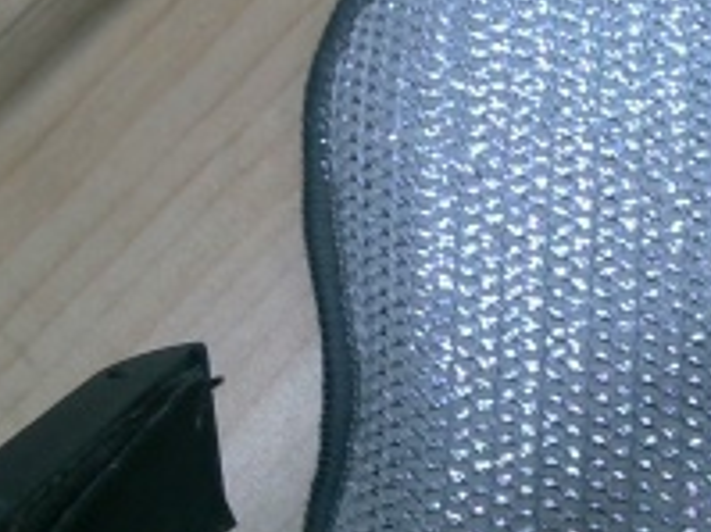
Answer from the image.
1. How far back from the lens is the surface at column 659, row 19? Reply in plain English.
The range from the camera to the surface at column 659, row 19 is 122 mm.
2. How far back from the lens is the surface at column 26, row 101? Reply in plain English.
The range from the camera to the surface at column 26, row 101 is 162 mm.
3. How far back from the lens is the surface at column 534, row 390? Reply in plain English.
The range from the camera to the surface at column 534, row 390 is 116 mm.
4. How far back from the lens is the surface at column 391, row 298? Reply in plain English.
The range from the camera to the surface at column 391, row 298 is 124 mm.
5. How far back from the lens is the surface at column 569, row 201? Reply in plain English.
The range from the camera to the surface at column 569, row 201 is 120 mm.
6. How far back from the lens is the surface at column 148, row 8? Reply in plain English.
The range from the camera to the surface at column 148, row 8 is 160 mm.
